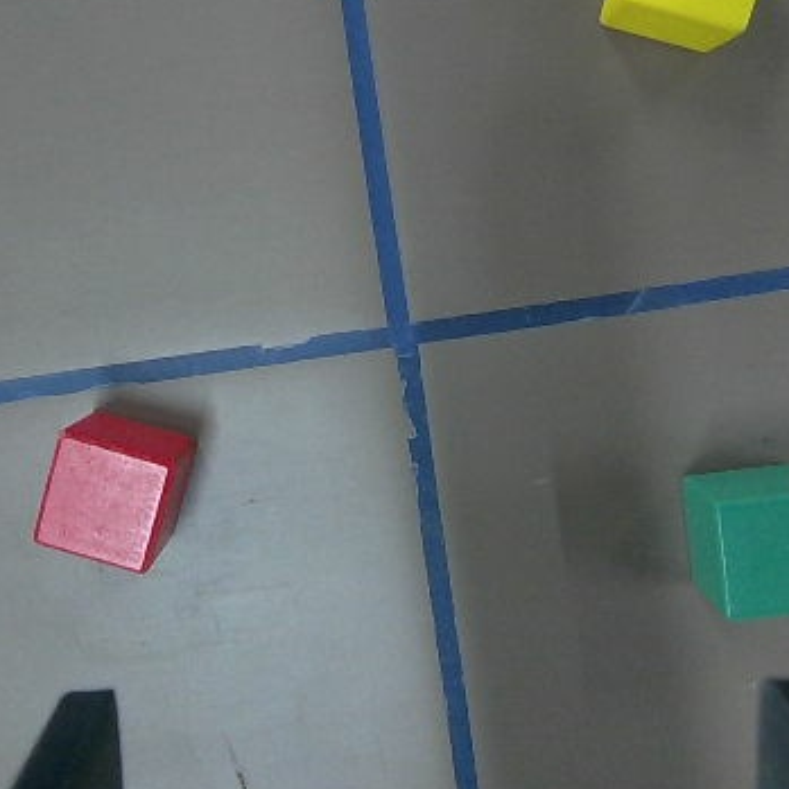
**Question:** Tell me how far the end effector's fingertips are from the red block seen at (x=120, y=469). Tell me briefly.
**Answer:** Measured from the fingertips, the red block seen at (x=120, y=469) is 27.8 centimetres away.

**Question:** Tell me how far the end effector's fingertips are from the green block seen at (x=763, y=525). Tell me briefly.
**Answer:** Measured from the fingertips, the green block seen at (x=763, y=525) is 29.1 centimetres away.

